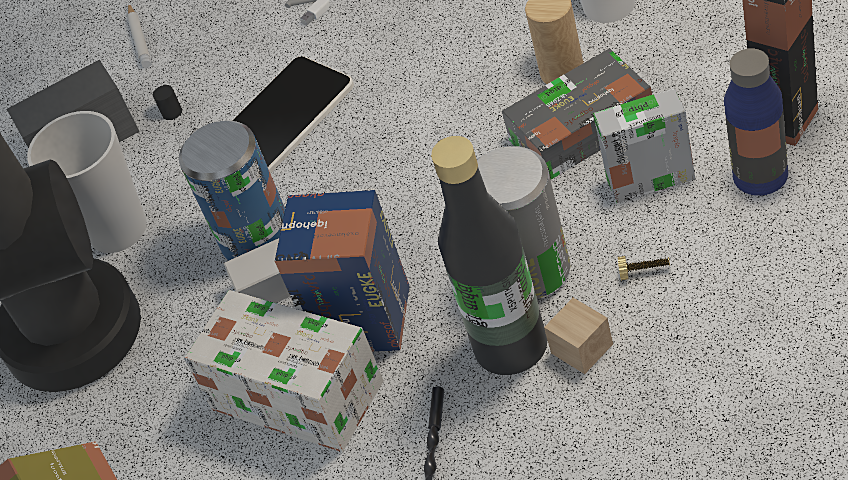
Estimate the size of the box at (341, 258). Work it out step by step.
Physical size ≈ 10.5 cm
Edge pixels: (337, 192), (345, 322)
Size in the image = √((345 − 337)² + (322 − 192)²) = 130 px
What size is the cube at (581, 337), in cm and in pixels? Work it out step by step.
Physical size ≈ 4.9 cm
Edge pixels: (556, 314), (601, 356)
Size in the image = √((601 − 556)² + (356 − 314)²) = 62 px
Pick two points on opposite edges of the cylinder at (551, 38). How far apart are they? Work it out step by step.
Physical size ≈ 3.8 cm
Edge pixels: (533, 43), (576, 33)
Size in the image = √((576 − 533)² + (43 − 33)²) = 44 px
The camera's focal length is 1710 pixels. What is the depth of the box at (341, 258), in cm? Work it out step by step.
Distance from the camera = focal length × physical size / size in the image = 1710 × 10.5 / 130 = 138.1 cm
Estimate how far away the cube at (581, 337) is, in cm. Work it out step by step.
Distance from the camera = focal length × physical size / size in the image = 1710 × 4.9 / 62 = 135.1 cm
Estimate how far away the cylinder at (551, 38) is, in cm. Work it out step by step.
Distance from the camera = focal length × physical size / size in the image = 1710 × 3.8 / 44 = 147.7 cm
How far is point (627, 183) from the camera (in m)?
1.42
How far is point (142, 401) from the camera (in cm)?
141.0
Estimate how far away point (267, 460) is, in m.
1.34
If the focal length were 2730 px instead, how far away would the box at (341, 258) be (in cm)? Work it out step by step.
Distance from the camera = focal length × physical size / size in the image = 2730 × 10.5 / 130 = 220.5 cm
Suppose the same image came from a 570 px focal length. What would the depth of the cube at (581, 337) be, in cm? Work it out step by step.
Distance from the camera = focal length × physical size / size in the image = 570 × 4.9 / 62 = 45.0 cm
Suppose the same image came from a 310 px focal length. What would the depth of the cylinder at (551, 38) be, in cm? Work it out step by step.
Distance from the camera = focal length × physical size / size in the image = 310 × 3.8 / 44 = 26.8 cm
